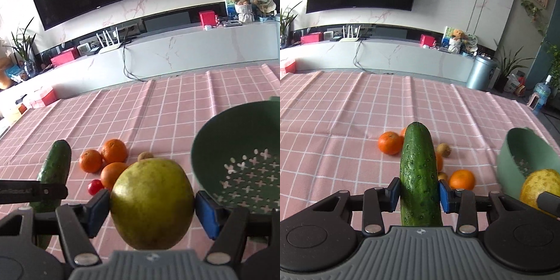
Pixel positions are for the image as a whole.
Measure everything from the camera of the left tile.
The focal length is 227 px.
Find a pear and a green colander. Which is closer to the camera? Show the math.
Pear: pixel (151, 203), depth ~ 11.2 cm
Green colander: pixel (274, 166), depth ~ 29.5 cm
Comparison: 11.2 < 29.5
Closer to the camera: pear
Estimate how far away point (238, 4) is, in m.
1.49
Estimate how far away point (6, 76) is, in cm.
201.4
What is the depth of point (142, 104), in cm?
55.4
